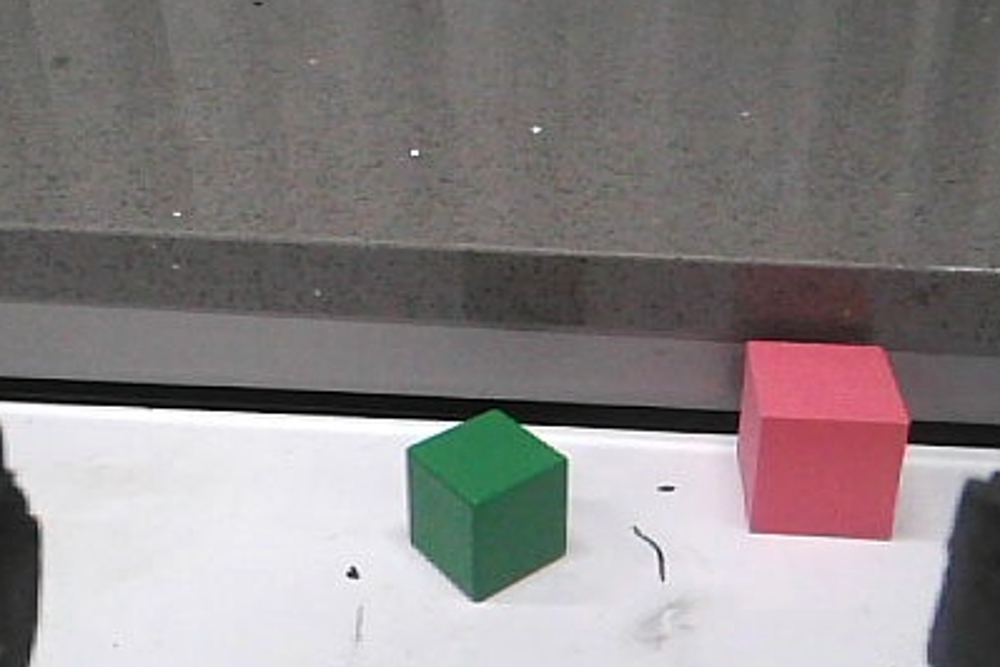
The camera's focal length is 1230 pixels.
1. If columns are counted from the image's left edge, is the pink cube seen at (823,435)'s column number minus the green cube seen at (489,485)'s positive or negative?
positive
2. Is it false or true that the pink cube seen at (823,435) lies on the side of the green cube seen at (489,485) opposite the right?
false
